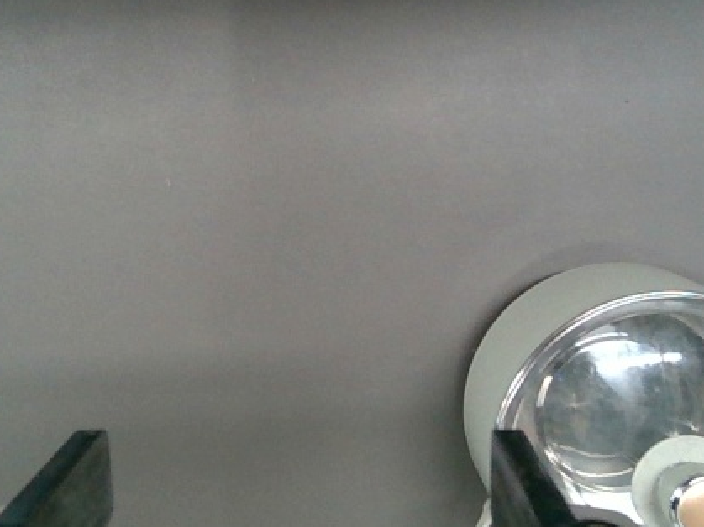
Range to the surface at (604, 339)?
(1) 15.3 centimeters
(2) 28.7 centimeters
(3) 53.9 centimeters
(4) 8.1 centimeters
3
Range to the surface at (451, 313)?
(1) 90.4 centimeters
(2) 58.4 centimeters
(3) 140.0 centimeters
2
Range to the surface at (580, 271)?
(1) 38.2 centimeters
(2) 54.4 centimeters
2
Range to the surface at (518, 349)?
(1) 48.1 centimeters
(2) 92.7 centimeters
1
